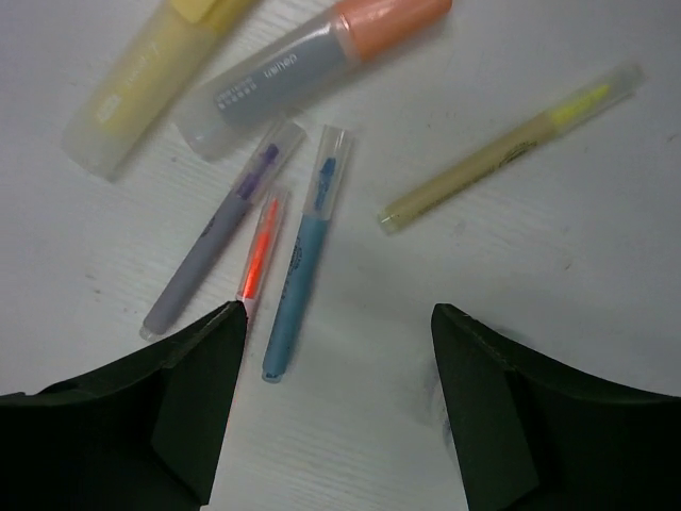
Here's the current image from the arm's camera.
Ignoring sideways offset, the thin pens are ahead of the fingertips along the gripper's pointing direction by 3 cm.
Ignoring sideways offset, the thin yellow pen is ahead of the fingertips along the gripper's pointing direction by 6 cm.
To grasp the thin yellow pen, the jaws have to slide right.
